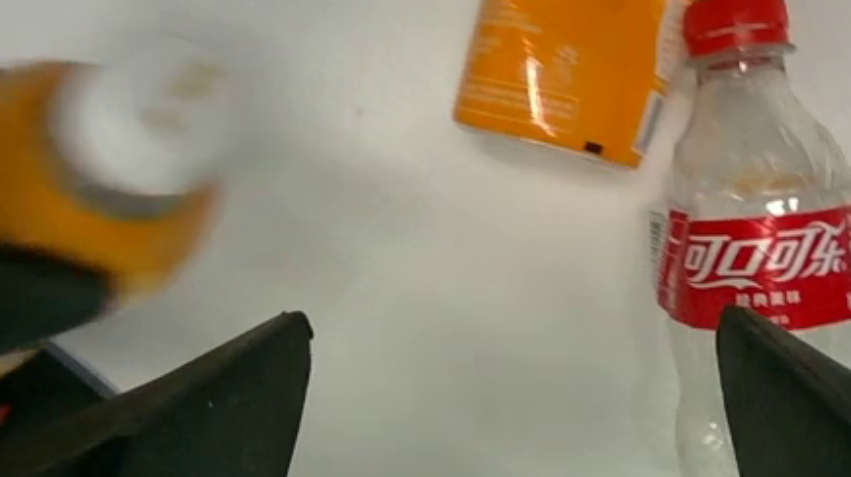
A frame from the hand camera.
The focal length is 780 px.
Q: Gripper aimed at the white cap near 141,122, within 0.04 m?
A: No
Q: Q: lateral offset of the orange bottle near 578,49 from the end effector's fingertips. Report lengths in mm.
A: Roughly 17 mm right.
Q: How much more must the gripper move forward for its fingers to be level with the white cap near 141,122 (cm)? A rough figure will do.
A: Estimated 3 cm.
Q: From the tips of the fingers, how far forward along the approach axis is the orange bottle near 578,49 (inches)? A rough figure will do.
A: Roughly 4 in.
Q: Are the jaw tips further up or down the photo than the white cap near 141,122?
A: In the photo, the jaw tips appear further down.
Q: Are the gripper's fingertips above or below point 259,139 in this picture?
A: The gripper's fingertips appear below point 259,139 in the picture.
